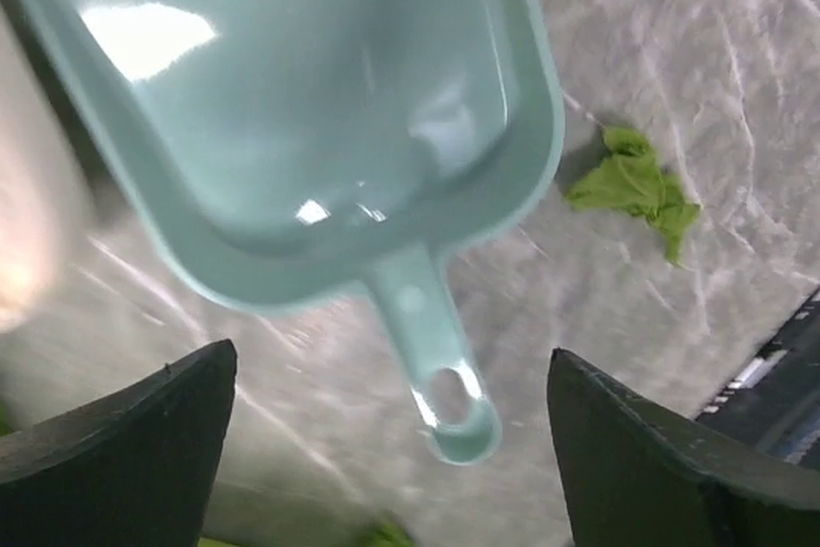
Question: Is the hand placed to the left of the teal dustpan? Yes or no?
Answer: no

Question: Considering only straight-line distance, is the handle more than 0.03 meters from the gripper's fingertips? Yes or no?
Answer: yes

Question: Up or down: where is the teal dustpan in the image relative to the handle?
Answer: up

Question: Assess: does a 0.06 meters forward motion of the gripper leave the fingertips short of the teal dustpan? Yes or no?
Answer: yes

